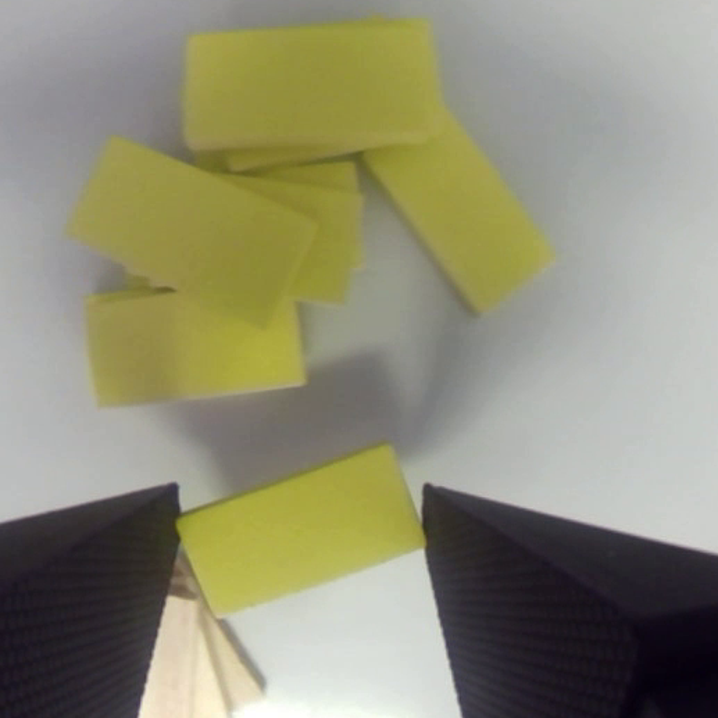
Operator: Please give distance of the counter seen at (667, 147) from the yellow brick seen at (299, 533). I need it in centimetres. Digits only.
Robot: 12.3
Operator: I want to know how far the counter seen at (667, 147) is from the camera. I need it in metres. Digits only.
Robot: 0.129
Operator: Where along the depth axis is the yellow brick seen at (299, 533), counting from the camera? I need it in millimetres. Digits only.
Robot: 130
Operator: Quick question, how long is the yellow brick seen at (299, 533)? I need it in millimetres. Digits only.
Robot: 49
